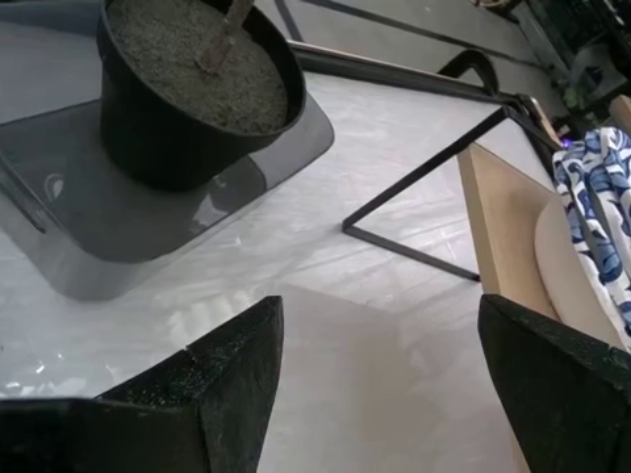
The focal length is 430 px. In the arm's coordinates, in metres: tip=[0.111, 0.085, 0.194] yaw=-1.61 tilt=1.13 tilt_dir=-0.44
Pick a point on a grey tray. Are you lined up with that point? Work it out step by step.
Grey tray: at (183, 224)
Going straight down, the gripper lands at: (135, 438)
Gap right in the image ≈ -0.011 m, ignoring height (the point only appears right of the landing spot because of the viewpoint)
Gap up in the image ≈ 0.136 m
Image right, in the arm's axes = (cos(yaw), sin(yaw)) = (cos(-1.61), sin(-1.61)) = (-0.039, -0.999)
Image up, in the arm's axes = (-sin(yaw), cos(yaw)) = (0.999, -0.039)
Move = gap right × image right + gap up × image up = -0.011 × (-0.039, -0.999) + 0.136 × (0.999, -0.039) = (0.136, 0.006) m
New position = tip + move = (0.111, 0.085) + (0.136, 0.006) = (0.247, 0.091) m
Distance to move = √(0.136² + 0.006²) = 0.136 m
Lined up (within 0.02 m)? 0.136 ≥ 0.02, so no
